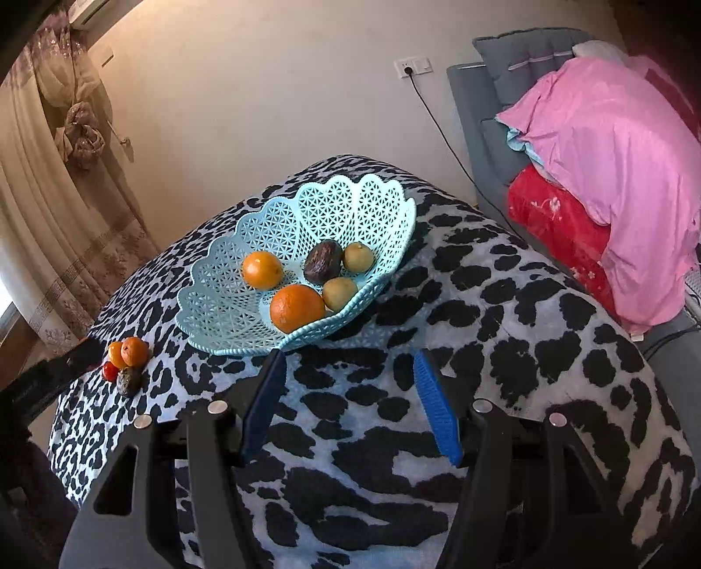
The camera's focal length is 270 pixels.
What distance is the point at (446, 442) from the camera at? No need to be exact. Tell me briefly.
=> The depth is 7 cm.
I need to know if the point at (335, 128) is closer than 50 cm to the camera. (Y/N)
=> N
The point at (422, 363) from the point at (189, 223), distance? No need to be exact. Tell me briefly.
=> I get 139 cm.
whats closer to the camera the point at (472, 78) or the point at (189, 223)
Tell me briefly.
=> The point at (472, 78) is nearer.
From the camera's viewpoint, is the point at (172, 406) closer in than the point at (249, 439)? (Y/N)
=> N
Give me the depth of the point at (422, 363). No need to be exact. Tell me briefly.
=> Close to 11 cm.
